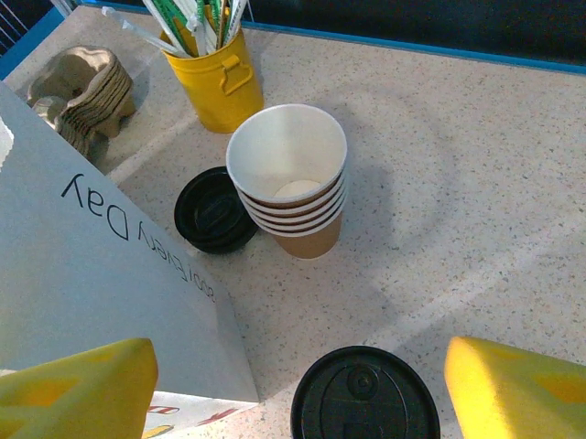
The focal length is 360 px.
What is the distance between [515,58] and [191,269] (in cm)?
47.1

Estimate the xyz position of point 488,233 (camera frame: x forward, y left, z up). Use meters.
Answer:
(0.349, -0.190, -0.010)

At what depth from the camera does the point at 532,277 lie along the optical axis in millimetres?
323

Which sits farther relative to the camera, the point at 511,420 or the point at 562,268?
the point at 562,268

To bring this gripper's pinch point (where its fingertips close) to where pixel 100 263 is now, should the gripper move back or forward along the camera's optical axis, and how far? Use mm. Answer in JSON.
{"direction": "forward", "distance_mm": 63}

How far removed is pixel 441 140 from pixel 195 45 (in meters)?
0.313

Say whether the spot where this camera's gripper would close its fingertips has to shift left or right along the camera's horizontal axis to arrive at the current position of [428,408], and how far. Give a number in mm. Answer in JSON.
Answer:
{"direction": "right", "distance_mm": 77}

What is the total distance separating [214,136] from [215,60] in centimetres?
11.3

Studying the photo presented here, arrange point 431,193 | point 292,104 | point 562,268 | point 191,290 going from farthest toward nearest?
point 431,193 > point 562,268 > point 292,104 > point 191,290

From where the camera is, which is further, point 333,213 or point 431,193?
point 431,193

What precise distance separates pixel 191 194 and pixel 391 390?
276mm

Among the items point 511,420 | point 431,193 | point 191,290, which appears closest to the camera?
point 511,420

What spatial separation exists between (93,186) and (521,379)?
0.183m

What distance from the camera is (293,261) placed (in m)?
0.370

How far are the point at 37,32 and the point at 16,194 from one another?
2.624 ft

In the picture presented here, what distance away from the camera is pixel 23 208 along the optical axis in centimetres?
12.4

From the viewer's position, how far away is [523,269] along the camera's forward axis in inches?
12.92

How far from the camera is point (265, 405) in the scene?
1.021 feet

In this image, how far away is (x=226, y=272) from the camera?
14.82 inches

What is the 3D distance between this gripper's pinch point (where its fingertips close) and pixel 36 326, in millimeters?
85

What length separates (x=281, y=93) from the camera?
0.484 metres

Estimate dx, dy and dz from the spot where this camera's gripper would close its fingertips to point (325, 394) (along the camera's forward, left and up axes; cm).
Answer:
(12.3, -1.7, -6.9)

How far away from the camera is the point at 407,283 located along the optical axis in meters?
0.340

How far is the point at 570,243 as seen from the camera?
33.1 cm

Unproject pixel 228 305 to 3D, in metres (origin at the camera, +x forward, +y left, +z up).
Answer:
(0.338, 0.062, -0.077)

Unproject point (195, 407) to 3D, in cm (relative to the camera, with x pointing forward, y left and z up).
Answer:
(22.2, 6.2, -11.5)

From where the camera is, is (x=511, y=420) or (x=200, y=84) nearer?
(x=511, y=420)
